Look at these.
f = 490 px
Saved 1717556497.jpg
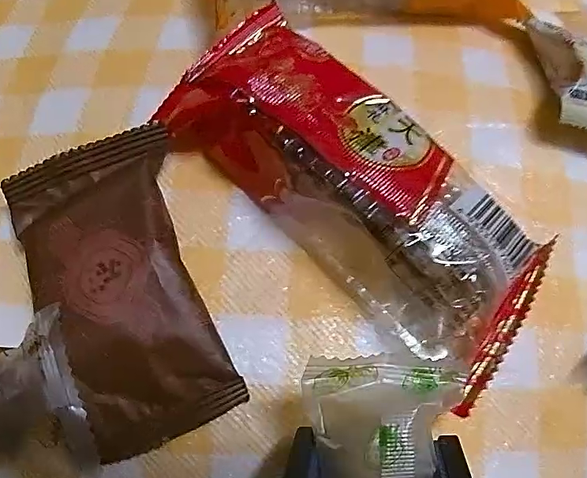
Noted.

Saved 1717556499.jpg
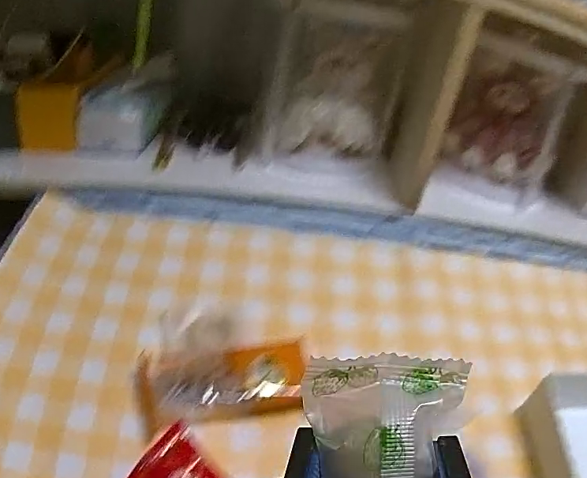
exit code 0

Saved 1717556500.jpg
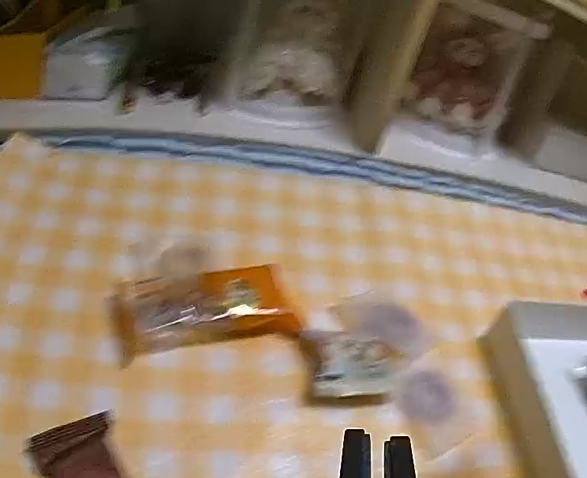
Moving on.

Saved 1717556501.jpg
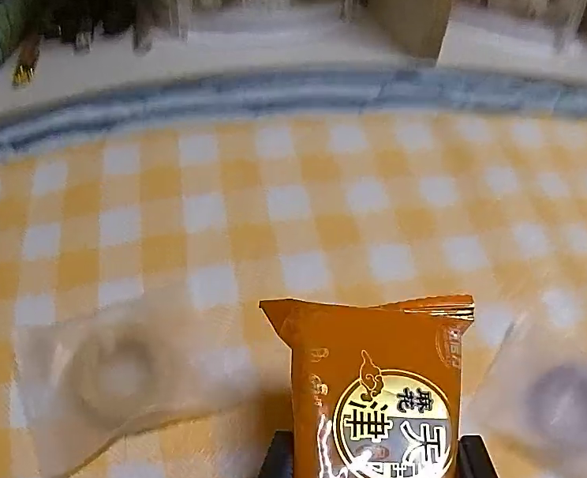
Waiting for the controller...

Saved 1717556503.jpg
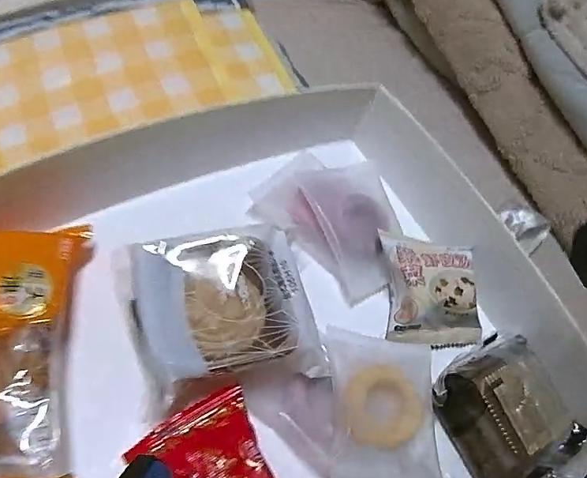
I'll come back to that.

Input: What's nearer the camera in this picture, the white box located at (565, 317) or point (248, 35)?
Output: white box located at (565, 317)
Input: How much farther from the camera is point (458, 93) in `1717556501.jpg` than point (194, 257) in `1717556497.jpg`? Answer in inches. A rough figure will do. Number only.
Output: 4
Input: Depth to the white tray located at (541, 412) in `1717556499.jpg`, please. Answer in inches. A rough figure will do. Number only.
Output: 13
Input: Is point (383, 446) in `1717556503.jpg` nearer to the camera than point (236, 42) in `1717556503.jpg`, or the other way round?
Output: point (383, 446) in `1717556503.jpg`
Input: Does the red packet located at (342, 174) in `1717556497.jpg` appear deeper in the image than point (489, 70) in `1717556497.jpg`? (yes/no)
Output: No.
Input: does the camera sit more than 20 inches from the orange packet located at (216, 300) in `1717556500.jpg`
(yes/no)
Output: No.
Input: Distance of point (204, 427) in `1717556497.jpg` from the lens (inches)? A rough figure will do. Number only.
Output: 5
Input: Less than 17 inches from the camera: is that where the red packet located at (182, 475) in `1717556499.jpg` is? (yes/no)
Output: Yes.
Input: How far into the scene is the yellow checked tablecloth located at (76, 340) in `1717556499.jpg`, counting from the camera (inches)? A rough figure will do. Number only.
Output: 14
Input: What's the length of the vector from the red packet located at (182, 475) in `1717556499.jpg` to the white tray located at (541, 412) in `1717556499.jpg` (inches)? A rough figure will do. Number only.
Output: 11
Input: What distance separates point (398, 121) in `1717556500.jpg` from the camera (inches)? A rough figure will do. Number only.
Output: 26
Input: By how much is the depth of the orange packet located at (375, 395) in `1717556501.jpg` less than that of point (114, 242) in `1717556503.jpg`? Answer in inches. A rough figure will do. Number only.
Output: 5
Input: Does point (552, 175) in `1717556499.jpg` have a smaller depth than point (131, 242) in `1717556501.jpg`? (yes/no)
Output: No.
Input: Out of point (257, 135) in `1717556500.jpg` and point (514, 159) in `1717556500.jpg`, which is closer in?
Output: point (257, 135) in `1717556500.jpg`
